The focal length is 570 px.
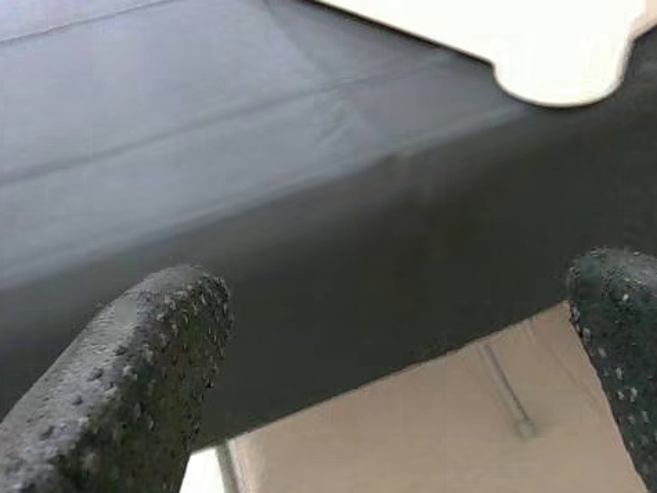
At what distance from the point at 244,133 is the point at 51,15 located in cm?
22.6

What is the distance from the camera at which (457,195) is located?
22.6 cm

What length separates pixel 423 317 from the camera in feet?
0.815

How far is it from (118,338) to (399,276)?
171 millimetres

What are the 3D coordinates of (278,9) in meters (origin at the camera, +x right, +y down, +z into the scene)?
(-0.031, -0.150, 0.358)

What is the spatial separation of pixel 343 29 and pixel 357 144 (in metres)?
0.120

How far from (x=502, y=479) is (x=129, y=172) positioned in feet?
2.462

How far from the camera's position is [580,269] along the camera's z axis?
0.094m

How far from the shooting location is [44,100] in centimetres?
29.5

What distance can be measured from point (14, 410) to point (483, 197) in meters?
0.196

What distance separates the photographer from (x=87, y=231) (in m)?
0.214

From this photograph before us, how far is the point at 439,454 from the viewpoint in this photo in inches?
32.90

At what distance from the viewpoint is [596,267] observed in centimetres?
8.9

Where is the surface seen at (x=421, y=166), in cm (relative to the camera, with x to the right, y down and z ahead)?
(3.7, -3.1, 22.3)

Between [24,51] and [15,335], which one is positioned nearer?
[15,335]

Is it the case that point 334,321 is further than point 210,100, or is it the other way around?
point 210,100

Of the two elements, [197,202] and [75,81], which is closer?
[197,202]

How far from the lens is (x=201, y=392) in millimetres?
88

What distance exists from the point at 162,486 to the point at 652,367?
6.8 cm

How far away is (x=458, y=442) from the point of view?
33.13 inches

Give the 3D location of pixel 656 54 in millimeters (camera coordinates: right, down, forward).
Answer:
(147, -86, 243)

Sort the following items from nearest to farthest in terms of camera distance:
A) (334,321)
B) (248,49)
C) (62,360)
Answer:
(62,360), (334,321), (248,49)

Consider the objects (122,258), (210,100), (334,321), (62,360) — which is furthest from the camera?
(210,100)
